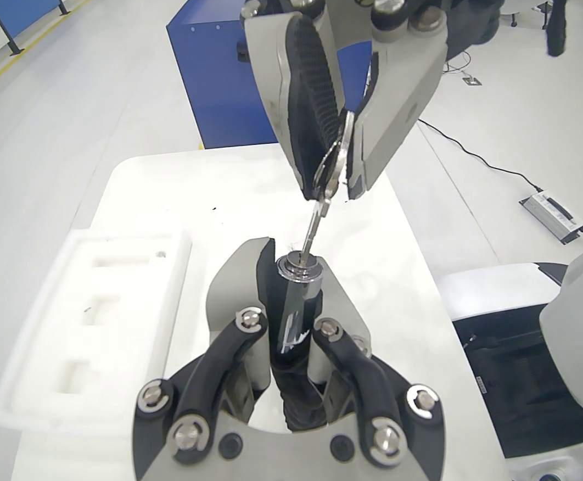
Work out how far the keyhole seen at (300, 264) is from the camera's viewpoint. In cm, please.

Looks like 9.7 cm.

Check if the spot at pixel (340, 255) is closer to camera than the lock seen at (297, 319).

Nope

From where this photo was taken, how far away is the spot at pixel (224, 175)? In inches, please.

That's 22.3 in.

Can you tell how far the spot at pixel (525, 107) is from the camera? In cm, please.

The spot at pixel (525, 107) sits about 189.5 cm away.

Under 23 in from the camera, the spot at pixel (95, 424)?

Yep

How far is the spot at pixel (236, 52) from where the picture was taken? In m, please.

Depth: 0.545 m.

